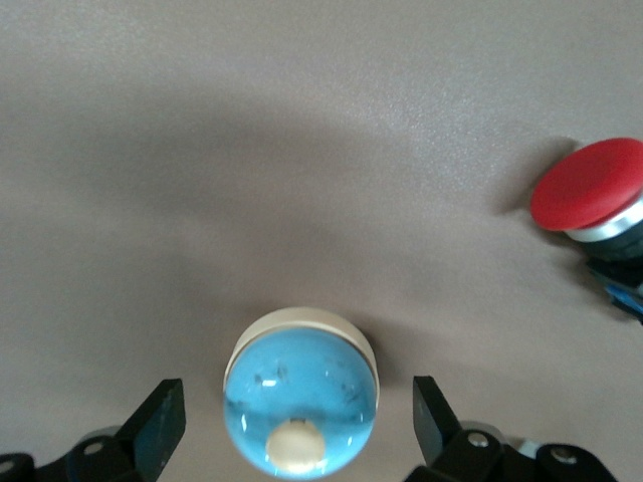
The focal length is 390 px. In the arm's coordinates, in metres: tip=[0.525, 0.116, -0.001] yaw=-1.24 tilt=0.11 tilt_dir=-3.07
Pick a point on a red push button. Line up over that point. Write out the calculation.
Red push button: pixel (594, 197)
Going straight down, the gripper lands at: (298, 383)
Error right in the image ~ 0.097 m
Error up in the image ~ 0.081 m
Image right, in the arm's axes = (cos(yaw), sin(yaw)) = (cos(-1.24), sin(-1.24)) = (0.325, -0.946)
Image up, in the arm's axes = (-sin(yaw), cos(yaw)) = (0.946, 0.325)
Move = error right * image right + error up * image up = 0.097 * (0.325, -0.946) + 0.081 * (0.946, 0.325) = (0.108, -0.065) m
Goal = tip + move = (0.525, 0.116) + (0.108, -0.065) = (0.633, 0.051) m
Length of the move = sqrt(0.108**2 + (-0.065)**2) = 0.126 m
Lined up to begin with (within 0.02 m)? 0.126 >= 0.02, so no
